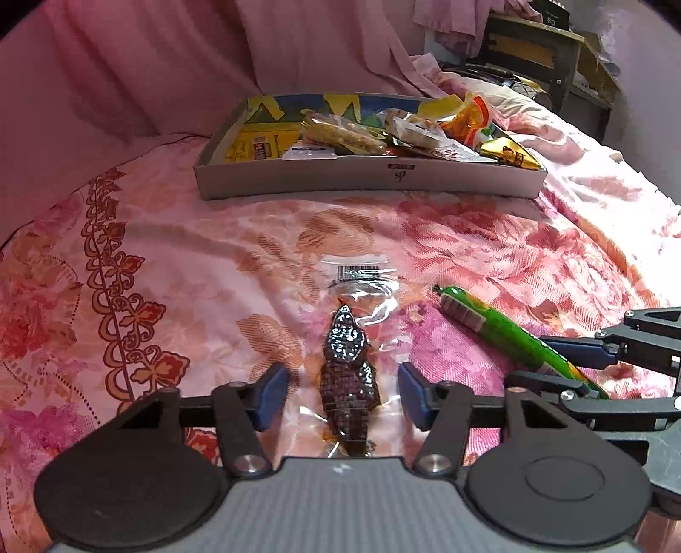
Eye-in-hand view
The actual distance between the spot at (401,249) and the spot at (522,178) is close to 6.6 inches.
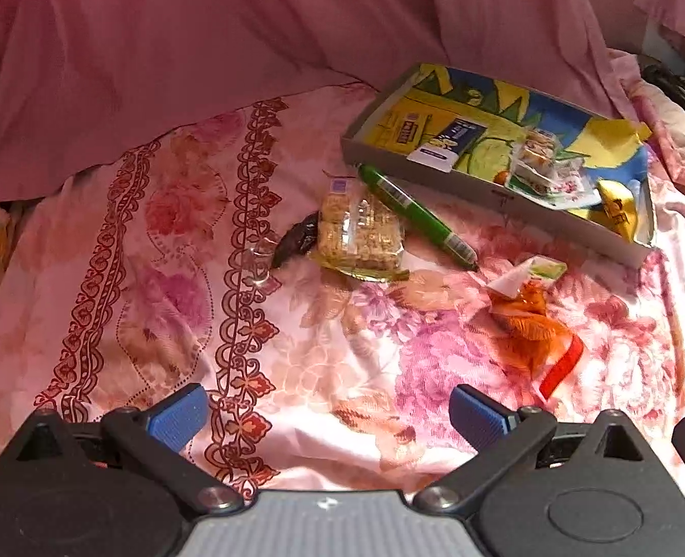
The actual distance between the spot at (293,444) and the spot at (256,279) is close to 6.2 inches.
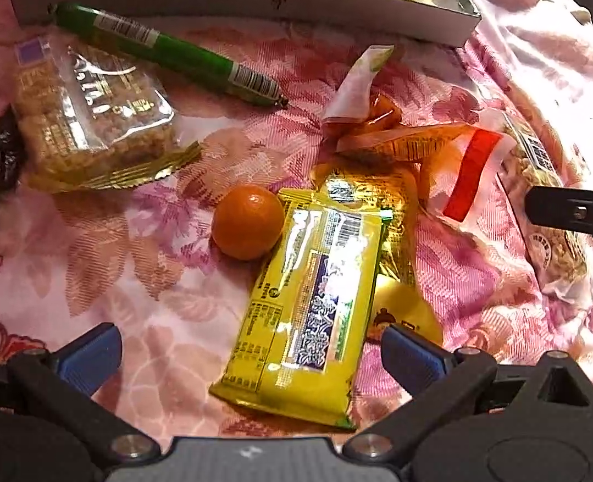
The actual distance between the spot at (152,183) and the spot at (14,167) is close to 2.8 inches.
